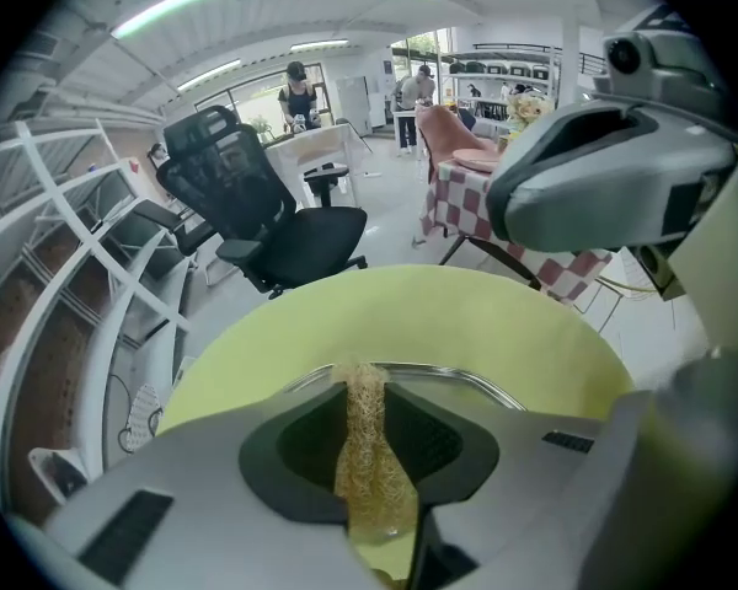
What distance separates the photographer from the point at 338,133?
3.913 feet

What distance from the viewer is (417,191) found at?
1979 mm

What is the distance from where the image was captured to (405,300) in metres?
0.19

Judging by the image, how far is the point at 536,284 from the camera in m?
0.63

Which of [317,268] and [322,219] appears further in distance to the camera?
[322,219]

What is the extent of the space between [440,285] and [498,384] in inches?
4.45

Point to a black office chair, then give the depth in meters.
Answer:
[268, 213], 0.841 meters

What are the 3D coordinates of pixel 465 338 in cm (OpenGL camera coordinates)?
(8.9, -4.0, -15.9)

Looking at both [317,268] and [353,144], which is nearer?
[317,268]

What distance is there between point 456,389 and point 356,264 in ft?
3.90

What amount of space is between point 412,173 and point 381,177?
0.45 m

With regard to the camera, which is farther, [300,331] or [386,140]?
[386,140]

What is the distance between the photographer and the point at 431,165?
3.908 ft

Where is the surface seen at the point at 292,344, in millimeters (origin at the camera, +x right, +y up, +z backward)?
(-79, -52, -180)

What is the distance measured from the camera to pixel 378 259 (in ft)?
4.49

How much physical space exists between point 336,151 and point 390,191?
2.889 feet

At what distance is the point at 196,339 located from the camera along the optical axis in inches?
43.82

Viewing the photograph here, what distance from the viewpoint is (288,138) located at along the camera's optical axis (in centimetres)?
124.3
